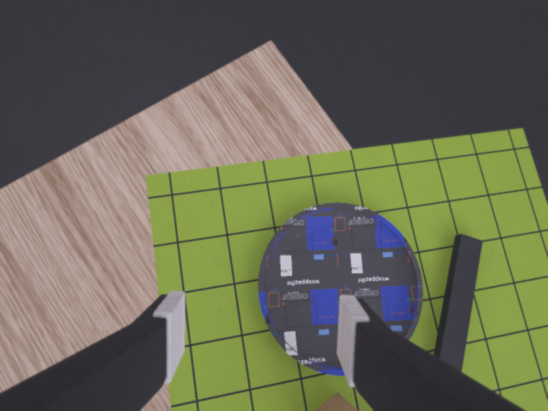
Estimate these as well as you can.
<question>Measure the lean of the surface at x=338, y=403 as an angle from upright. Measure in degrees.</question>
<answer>0 degrees</answer>
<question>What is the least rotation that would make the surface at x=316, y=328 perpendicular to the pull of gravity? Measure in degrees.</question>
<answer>0 degrees</answer>
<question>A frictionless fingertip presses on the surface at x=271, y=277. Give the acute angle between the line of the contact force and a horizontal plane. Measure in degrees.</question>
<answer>68 degrees</answer>
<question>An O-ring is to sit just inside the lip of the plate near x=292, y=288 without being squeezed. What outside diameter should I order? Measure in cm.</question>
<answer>13cm</answer>
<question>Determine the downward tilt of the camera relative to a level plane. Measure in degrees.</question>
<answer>76 degrees</answer>
